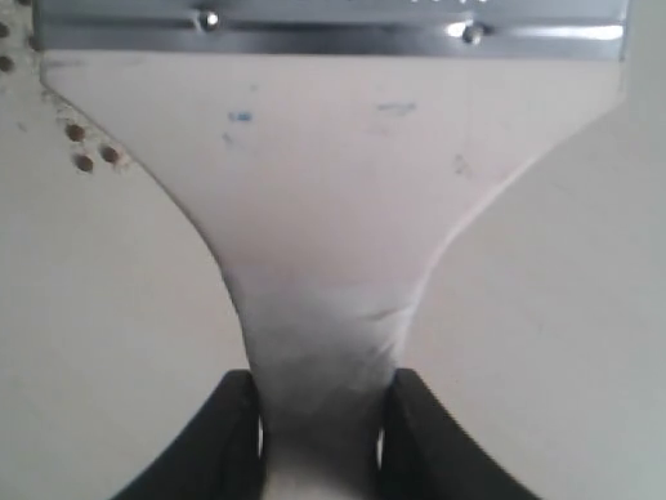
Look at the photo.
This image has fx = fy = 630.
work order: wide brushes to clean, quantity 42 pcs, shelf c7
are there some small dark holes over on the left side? yes, a few of them
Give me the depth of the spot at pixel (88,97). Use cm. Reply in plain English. The camera is 10.3 centimetres from the spot at pixel (88,97).
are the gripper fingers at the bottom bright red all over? no, the gripper fingers are black, not red.
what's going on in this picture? a gripper's two dark fingers are around the narrow part of a pale, wide-topped handle with a shiny metal band across the top, over a plain greyish surface with some small dark holes at the left.
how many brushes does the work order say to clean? the work order says 42 pcs.
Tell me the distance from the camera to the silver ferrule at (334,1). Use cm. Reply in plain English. Depth: 10.0 centimetres.
